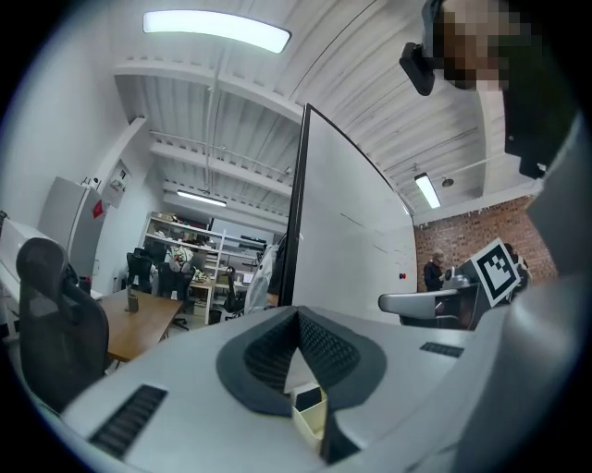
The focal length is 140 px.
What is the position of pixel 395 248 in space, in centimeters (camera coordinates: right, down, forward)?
(48.4, 7.2, 60.2)

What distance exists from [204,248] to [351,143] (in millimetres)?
3959

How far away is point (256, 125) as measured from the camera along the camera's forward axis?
168.7 centimetres

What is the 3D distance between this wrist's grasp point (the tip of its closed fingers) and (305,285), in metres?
0.14

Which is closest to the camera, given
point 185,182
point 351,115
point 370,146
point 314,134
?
point 314,134

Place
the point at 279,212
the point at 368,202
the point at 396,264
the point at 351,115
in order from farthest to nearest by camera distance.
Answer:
the point at 279,212 > the point at 351,115 > the point at 396,264 > the point at 368,202

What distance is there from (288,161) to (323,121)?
2217mm

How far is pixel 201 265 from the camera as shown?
2.99m

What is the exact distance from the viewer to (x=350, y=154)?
473 mm

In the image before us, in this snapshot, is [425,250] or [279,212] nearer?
[425,250]

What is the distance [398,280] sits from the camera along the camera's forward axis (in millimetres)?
579

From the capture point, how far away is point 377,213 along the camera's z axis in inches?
20.41

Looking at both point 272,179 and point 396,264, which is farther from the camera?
point 272,179

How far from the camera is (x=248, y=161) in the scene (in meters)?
2.45

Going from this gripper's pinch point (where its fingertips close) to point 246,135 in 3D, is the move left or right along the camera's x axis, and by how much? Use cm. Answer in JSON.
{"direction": "left", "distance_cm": 80.6}

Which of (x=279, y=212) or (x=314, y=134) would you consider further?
(x=279, y=212)

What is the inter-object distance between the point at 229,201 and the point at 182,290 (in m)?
3.11

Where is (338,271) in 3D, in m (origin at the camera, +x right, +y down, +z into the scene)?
(0.094, 0.085, 0.307)

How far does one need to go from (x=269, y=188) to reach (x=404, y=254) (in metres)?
2.78

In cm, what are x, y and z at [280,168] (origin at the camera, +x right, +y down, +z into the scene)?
(-32.4, -131.5, 262.1)

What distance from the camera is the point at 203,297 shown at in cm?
298.0

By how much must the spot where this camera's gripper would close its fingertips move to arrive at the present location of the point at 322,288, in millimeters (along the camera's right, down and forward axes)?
(43, 57, 160)

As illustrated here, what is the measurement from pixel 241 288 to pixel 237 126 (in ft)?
11.52

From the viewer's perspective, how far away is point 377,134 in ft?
5.24

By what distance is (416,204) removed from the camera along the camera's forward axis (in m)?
3.08

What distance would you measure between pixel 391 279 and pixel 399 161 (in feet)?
8.14

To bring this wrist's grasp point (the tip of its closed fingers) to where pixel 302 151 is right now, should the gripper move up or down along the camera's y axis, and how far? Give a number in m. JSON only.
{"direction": "up", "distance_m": 0.252}
